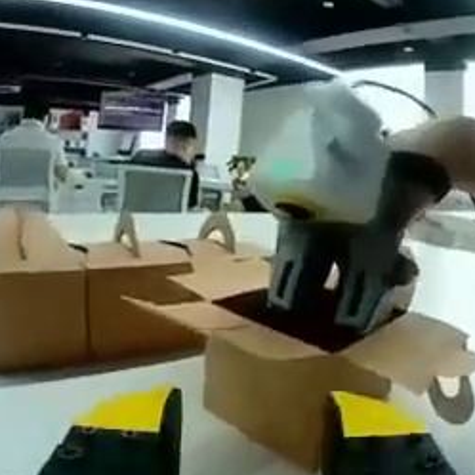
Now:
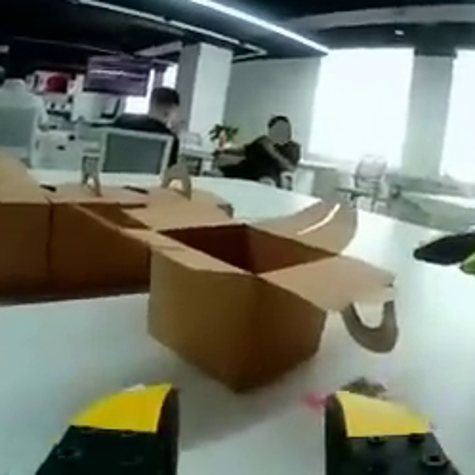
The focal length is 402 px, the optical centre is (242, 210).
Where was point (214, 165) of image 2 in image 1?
[234, 196]
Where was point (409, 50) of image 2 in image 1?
[419, 66]
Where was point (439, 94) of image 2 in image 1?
[453, 108]
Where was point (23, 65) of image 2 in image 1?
[37, 104]
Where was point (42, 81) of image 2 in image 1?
[56, 118]
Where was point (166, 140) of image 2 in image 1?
[186, 174]
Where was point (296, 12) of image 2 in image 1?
[303, 36]
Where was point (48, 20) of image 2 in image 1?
[58, 57]
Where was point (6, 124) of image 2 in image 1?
[23, 166]
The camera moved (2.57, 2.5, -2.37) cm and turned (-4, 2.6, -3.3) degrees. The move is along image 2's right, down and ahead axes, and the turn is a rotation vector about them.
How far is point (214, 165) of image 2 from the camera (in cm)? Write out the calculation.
Match in image 1: (234, 196)
Lens distortion: small
Without the rotation = (234, 196) rotated by (4, -2.6, 3.3) degrees = (217, 167)
Parallax in x = 217 - 214 = 3 px, too small to triangulate
Depth by eye: about 391.5 cm
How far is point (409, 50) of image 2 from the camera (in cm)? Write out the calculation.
Match in image 1: (419, 66)
Lens distortion: too large to triangulate
Depth by eye: about 437.5 cm
